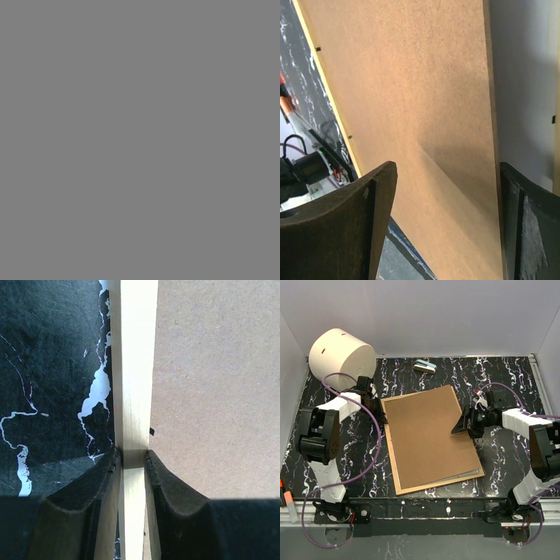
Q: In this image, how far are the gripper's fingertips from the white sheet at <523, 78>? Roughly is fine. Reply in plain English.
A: Right now, the white sheet at <523, 78> is 6 cm from the gripper tips.
